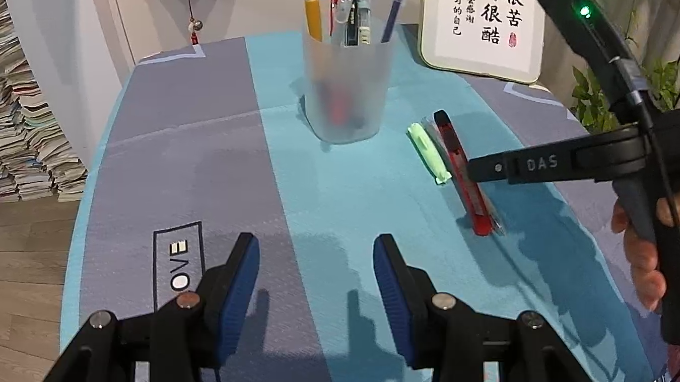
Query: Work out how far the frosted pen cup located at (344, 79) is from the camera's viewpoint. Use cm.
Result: Approximately 22.3cm
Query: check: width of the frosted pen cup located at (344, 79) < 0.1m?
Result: Yes
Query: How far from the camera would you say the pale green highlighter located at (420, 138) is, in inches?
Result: Approximately 10.3in
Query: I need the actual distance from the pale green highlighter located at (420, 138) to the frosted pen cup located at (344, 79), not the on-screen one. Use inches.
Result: Approximately 3.5in
